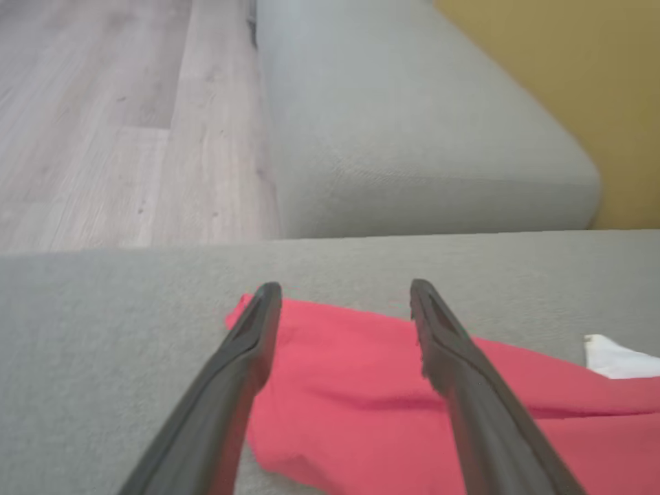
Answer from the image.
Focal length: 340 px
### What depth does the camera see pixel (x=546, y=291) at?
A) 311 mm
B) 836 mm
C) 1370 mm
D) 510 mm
A)

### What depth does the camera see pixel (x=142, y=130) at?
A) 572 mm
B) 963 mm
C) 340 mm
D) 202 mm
B)

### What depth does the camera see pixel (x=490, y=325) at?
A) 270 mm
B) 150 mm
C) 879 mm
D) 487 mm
A)

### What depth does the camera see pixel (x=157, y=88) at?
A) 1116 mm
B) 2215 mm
A)

